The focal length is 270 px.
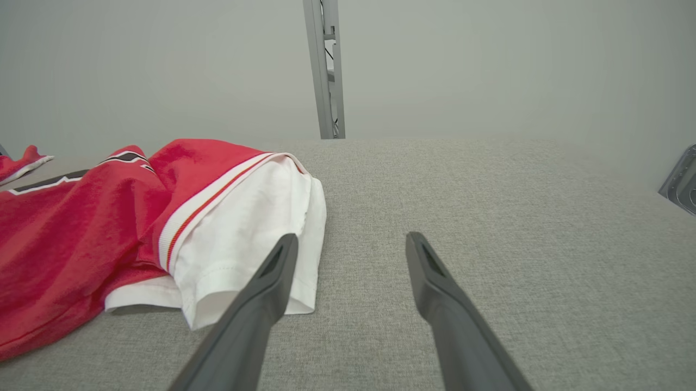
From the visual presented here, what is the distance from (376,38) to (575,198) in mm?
525

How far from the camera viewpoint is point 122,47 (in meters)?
0.601

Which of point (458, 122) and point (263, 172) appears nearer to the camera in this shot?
point (263, 172)

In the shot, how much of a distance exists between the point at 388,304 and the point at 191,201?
14.5 cm

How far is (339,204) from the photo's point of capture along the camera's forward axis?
0.845 ft

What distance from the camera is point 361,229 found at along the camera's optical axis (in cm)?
22.8

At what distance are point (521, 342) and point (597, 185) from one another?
24.4 cm

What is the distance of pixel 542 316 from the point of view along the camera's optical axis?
0.164m

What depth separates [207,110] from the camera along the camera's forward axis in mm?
682

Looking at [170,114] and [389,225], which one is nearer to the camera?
[389,225]

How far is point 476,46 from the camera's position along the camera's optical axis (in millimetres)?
581

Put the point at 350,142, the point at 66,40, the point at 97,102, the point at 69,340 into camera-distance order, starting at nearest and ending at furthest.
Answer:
the point at 69,340, the point at 350,142, the point at 66,40, the point at 97,102

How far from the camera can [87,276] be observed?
0.160 metres

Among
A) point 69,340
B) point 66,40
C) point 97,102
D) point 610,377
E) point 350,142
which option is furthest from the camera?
point 97,102

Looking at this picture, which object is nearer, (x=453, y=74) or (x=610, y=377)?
(x=610, y=377)

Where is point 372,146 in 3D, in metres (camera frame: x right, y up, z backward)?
(0.037, 0.104, -0.392)

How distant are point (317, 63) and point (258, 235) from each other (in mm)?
584

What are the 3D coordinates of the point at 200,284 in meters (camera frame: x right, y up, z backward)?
(-0.076, -0.035, -0.137)

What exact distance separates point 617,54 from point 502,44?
0.875ft

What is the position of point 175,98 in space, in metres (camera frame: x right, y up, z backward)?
(-0.436, 0.300, -0.666)

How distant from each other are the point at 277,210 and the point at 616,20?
820 millimetres

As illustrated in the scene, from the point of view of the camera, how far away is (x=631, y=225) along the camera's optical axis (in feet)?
0.756

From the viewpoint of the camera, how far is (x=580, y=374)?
0.451ft
